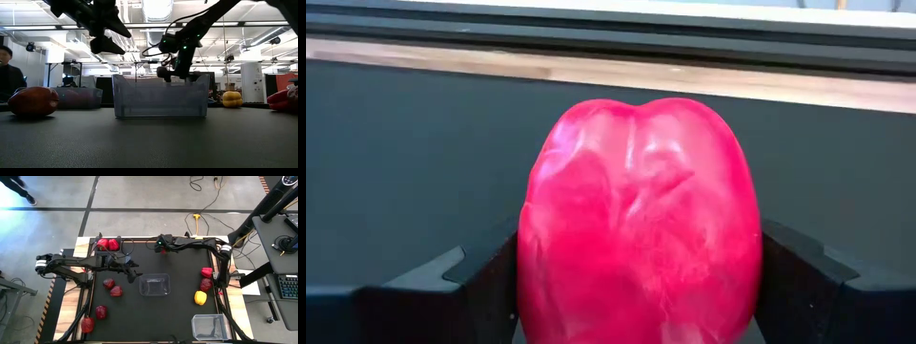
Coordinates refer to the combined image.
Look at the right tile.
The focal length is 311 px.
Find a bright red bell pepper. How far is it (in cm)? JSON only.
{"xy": [639, 220], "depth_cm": 7.3}
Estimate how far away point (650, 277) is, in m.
0.071
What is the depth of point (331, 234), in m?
0.201
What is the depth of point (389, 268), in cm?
18.9
